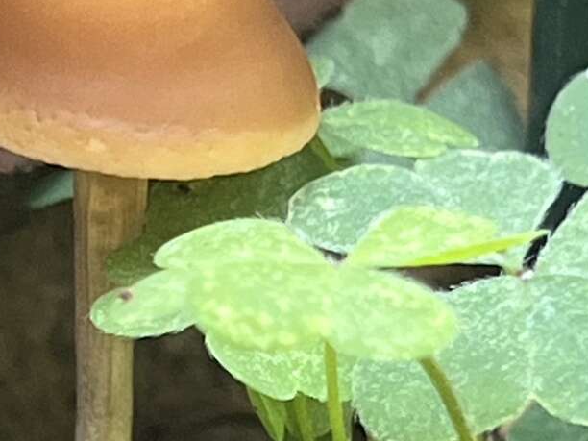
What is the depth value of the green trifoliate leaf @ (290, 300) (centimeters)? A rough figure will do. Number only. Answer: 10
